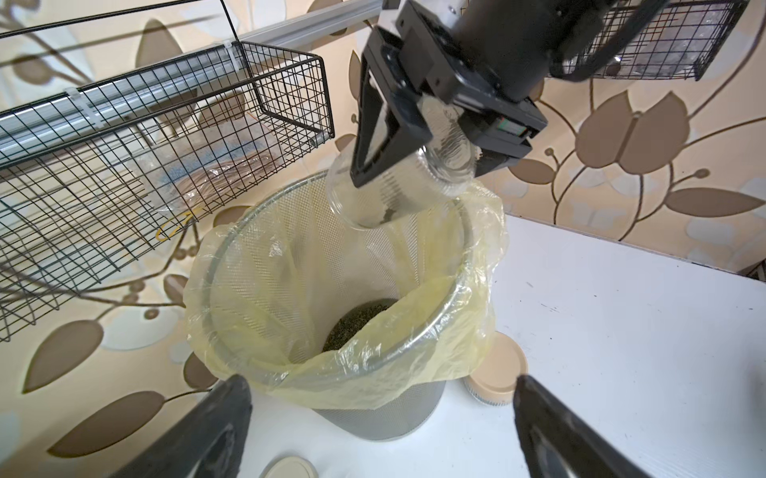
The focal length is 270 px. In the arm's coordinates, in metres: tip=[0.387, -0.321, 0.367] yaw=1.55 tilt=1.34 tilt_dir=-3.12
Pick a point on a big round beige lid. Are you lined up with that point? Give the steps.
Big round beige lid: pixel (490, 384)
Spot straight below the gripper: below the picture
Gap right in the picture ≈ 0.091 m
Gap up in the picture ≈ 0.105 m
Picture right, in the arm's axes = (cos(yaw), sin(yaw)) = (cos(1.55), sin(1.55)) = (0.021, 1.000)
Picture up, in the arm's axes = (-sin(yaw), cos(yaw)) = (-1.000, 0.021)
Move = gap right × picture right + gap up × picture up = 0.091 × (0.021, 1.000) + 0.105 × (-1.000, 0.021) = (-0.103, 0.093) m
Target = tip + move = (0.387, -0.321) + (-0.103, 0.093) = (0.284, -0.228) m
Distance to move = √((-0.103)² + 0.093²) = 0.139 m
Lined up (within 0.02 m)? 0.139 ≥ 0.02, so no
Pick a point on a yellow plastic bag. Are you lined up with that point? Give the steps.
Yellow plastic bag: pixel (285, 269)
Spot straight below the gripper: below the picture
Gap right in the picture ≈ -0.156 m
Gap up in the picture ≈ 0.209 m
Picture right, in the arm's axes = (cos(yaw), sin(yaw)) = (cos(1.55), sin(1.55)) = (0.021, 1.000)
Picture up, in the arm's axes = (-sin(yaw), cos(yaw)) = (-1.000, 0.021)
Move = gap right × picture right + gap up × picture up = -0.156 × (0.021, 1.000) + 0.209 × (-1.000, 0.021) = (-0.212, -0.152) m
Target = tip + move = (0.387, -0.321) + (-0.212, -0.152) = (0.175, -0.473) m
Distance to move = √((-0.212)² + (-0.152)²) = 0.261 m
Lined up (within 0.02 m)? 0.261 ≥ 0.02, so no
